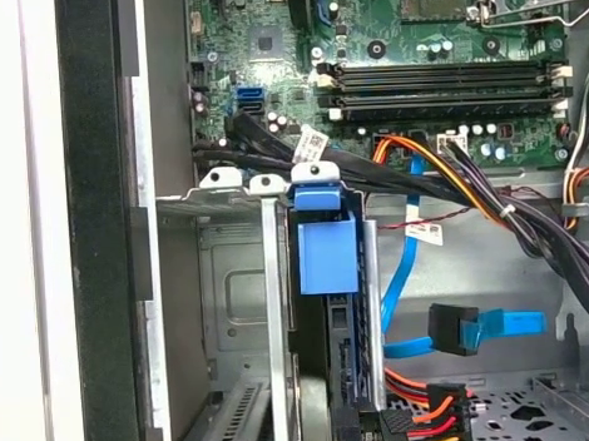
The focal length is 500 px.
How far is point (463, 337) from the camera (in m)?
0.228
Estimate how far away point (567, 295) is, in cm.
28.3
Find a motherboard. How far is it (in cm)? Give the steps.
Location: (345, 36)
Edge pixels: (189, 51), (565, 51)
Apparent span = 565 − 189 = 376 px
Actual span ≈ 24.3 cm
Distance = focal length × actual span ÷ apparent span = 500 × 24.3 ÷ 376 = 32.3 cm
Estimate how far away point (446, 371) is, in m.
0.346
